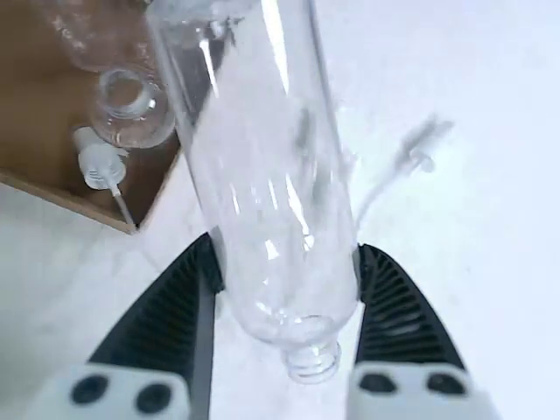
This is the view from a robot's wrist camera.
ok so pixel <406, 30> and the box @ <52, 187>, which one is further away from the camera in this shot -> The farther one is pixel <406, 30>.
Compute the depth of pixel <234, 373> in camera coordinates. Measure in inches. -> I'd say 11.5 in.
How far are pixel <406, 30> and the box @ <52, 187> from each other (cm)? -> Roughly 31.3 cm.
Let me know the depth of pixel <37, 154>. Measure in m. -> Maybe 0.268 m.
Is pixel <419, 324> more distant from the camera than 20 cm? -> no
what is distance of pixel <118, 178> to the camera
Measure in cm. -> 26.4 cm from the camera.
